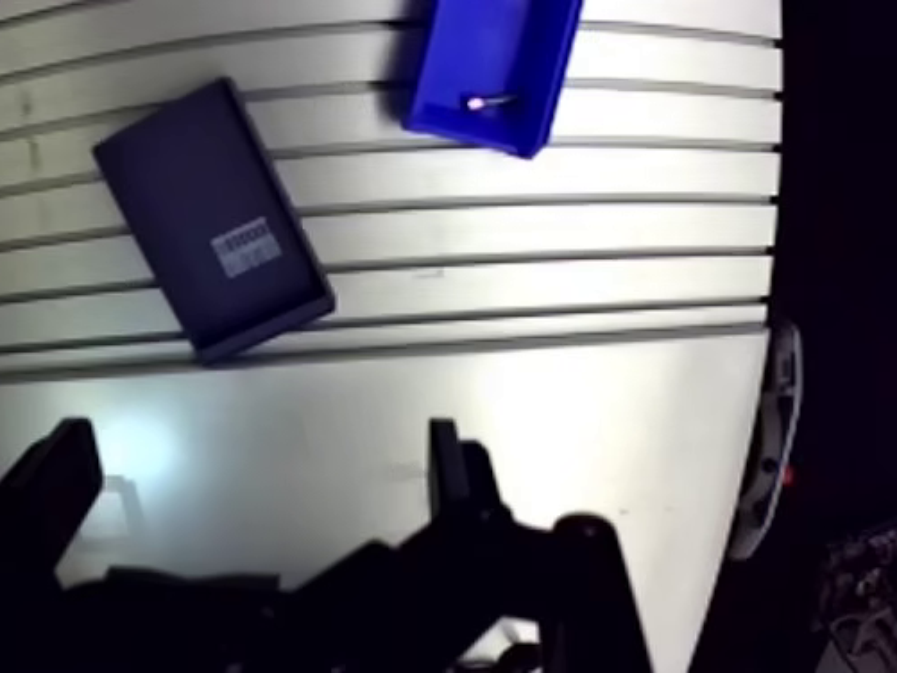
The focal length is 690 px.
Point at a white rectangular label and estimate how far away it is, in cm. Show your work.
Location: (244, 246)
Endpoints: (219, 261), (272, 234)
Apparent size = sqrt((272 - 219)**2 + (261 - 234)**2) = 59 px
Actual size ~ 5.0 cm
Depth = focal length * actual size / apparent size = 690 * 5.0 / 59 = 58.5 cm
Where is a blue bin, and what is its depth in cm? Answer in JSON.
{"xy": [498, 45], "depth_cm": 50.8}
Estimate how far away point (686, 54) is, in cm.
51.2
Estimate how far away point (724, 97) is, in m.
0.527
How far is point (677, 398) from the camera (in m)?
0.622
